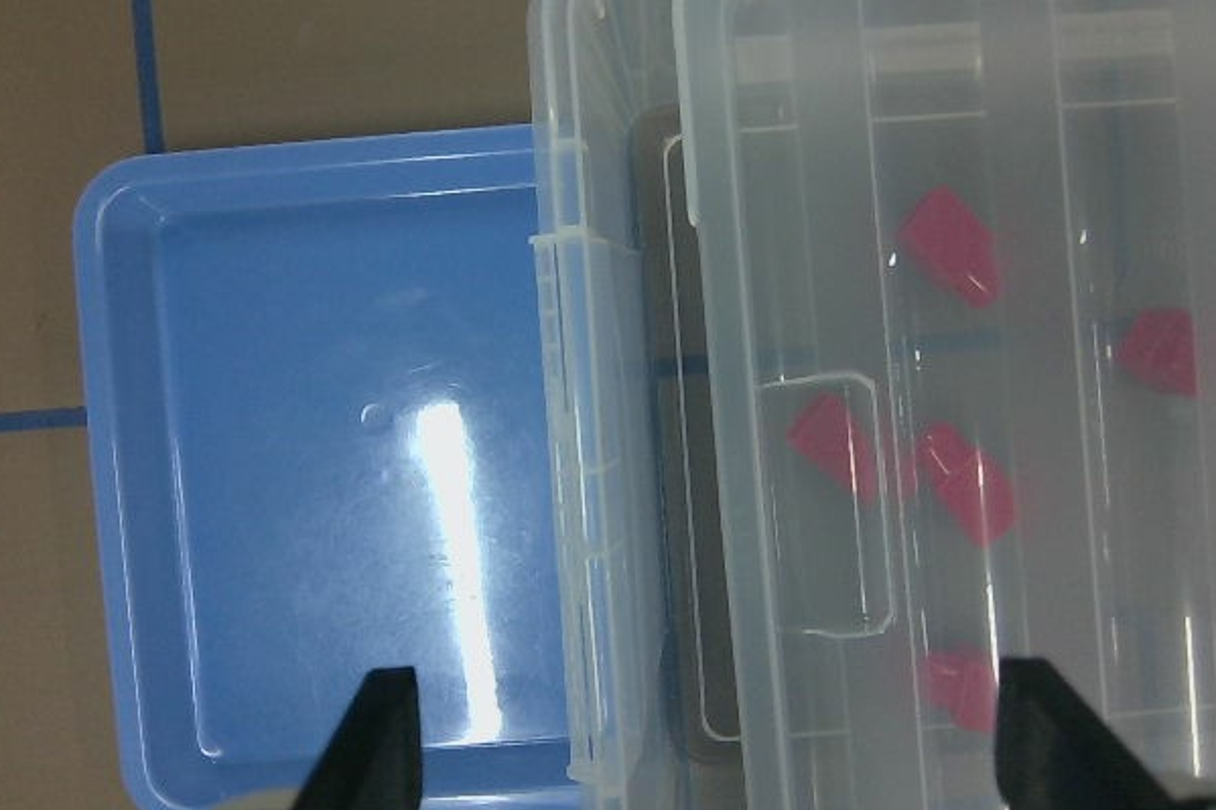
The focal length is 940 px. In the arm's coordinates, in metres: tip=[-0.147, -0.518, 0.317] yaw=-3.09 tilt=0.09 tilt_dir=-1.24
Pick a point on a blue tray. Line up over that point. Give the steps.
Blue tray: pixel (313, 356)
Spot straight below the gripper: (669, 444)
Error right in the picture ≈ -0.182 m
Error up in the picture ≈ 0.046 m
Picture right, in the arm's axes = (cos(yaw), sin(yaw)) = (cos(-3.09), sin(-3.09)) = (-0.999, -0.052)
Picture up, in the arm's axes = (-sin(yaw), cos(yaw)) = (0.052, -0.999)
Move = error right · picture right + error up · picture up = -0.182 · (-0.999, -0.052) + 0.046 · (0.052, -0.999) = (0.184, -0.036) m
Target = tip + move = (-0.147, -0.518) + (0.184, -0.036) = (0.037, -0.554) m
Length of the move = √(0.184² + (-0.036)²) = 0.187 m
Lined up to begin with (within 0.02 m)? 0.187 ≥ 0.02, so no
